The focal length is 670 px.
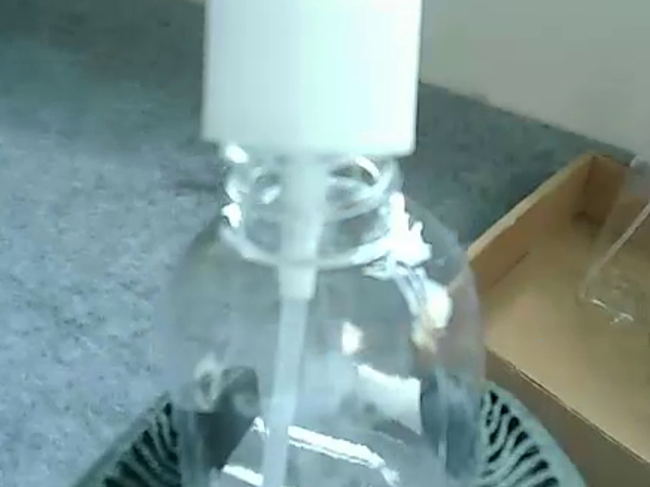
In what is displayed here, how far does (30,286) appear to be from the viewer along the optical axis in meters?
0.341

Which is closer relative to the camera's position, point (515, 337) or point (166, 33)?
point (515, 337)

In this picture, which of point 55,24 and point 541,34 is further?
point 55,24

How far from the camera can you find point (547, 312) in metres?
0.329

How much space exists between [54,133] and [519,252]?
294mm

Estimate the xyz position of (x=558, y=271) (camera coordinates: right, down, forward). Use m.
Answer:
(0.124, 0.015, 0.349)

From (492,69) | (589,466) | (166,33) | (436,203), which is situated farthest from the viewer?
(166,33)

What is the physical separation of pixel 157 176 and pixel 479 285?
0.663ft

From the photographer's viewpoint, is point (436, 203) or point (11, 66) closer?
point (436, 203)

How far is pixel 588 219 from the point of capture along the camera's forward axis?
1.240 feet

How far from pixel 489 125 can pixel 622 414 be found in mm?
227

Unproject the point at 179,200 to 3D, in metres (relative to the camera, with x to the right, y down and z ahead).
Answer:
(-0.083, -0.025, 0.390)

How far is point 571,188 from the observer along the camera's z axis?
35.7 cm

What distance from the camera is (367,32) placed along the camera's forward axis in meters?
0.073

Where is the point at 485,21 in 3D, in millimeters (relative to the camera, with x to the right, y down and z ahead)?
(105, -146, 438)

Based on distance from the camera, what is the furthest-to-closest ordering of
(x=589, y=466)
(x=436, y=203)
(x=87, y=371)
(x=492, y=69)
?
(x=492, y=69) → (x=436, y=203) → (x=87, y=371) → (x=589, y=466)

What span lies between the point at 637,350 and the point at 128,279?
0.252 meters

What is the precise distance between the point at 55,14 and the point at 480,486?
0.561 meters

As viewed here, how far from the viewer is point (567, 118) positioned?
0.444 metres

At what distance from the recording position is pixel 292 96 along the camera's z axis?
0.236 feet

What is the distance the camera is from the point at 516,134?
1.461ft

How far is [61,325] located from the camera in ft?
1.062

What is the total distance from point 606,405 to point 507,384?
0.058 m
